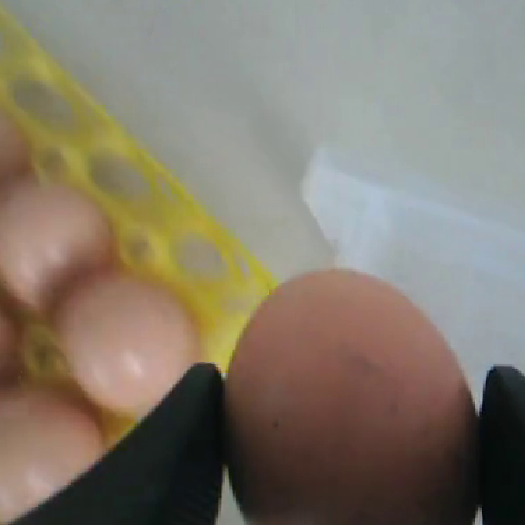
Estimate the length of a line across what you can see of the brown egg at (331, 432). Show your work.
Actual size ≈ 3.9 cm
Edge pixels: (228, 435), (477, 430)
Apparent size = √((477 − 228)² + (435 − 430)²) = 249 px
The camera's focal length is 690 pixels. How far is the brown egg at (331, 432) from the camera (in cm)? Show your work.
Depth = focal length × actual size ÷ apparent size = 690 × 3.9 ÷ 249 = 10.8 cm
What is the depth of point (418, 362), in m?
0.106
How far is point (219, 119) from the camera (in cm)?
31.0
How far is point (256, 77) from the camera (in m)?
0.314
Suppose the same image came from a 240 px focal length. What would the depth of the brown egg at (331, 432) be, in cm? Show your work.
Depth = focal length × actual size ÷ apparent size = 240 × 3.9 ÷ 249 = 3.8 cm
